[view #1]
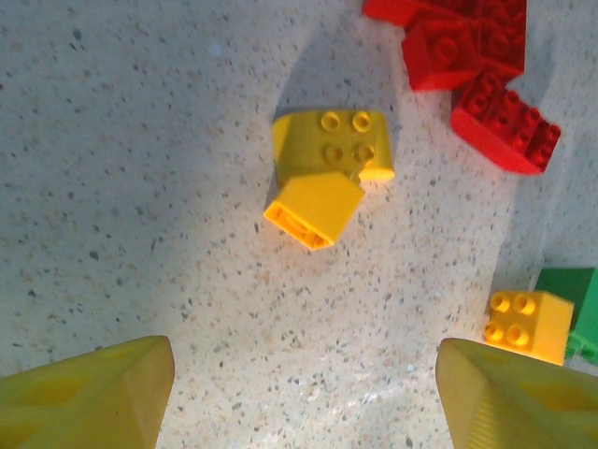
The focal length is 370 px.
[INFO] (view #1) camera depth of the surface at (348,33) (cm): 20.7
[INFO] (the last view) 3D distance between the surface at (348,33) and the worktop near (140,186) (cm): 14.3
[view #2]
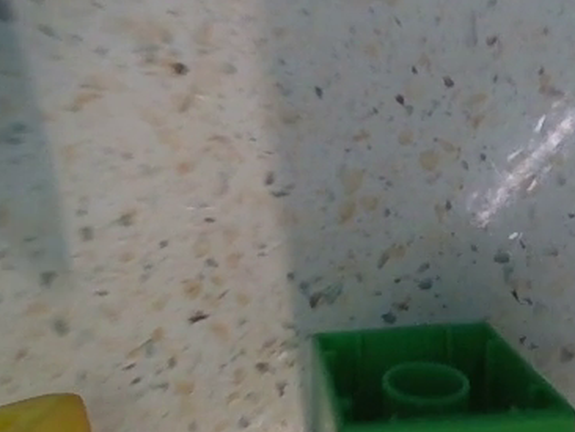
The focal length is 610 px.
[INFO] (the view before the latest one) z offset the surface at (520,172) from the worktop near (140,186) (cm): 4.4
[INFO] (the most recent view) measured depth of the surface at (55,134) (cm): 9.7
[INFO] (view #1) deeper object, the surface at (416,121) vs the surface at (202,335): surface at (416,121)
